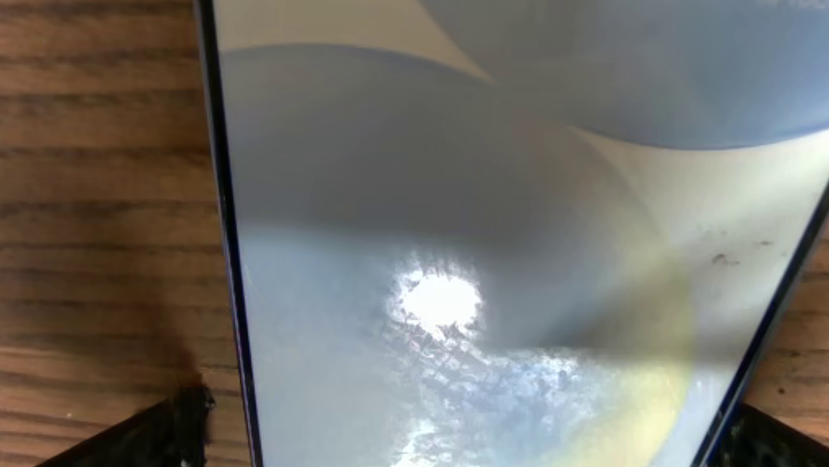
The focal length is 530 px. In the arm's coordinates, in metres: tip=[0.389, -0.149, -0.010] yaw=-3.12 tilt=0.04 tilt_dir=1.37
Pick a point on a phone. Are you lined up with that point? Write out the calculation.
Phone: at (542, 128)
Spot straight below the gripper: (456, 425)
Offset right in the picture ~ 0.009 m
Offset up in the picture ~ 0.057 m
Picture right, in the arm's axes = (cos(yaw), sin(yaw)) = (cos(-3.12), sin(-3.12)) = (-1.000, -0.022)
Picture up, in the arm's axes = (-sin(yaw), cos(yaw)) = (0.022, -1.000)
Move = offset right * picture right + offset up * picture up = 0.009 * (-1.000, -0.022) + 0.057 * (0.022, -1.000) = (-0.008, -0.057) m
Target = tip + move = (0.389, -0.149) + (-0.008, -0.057) = (0.381, -0.206) m
Distance to move = sqrt((-0.008)**2 + (-0.057)**2) = 0.058 m
Lined up (within 0.02 m)? 0.058 >= 0.02, so no
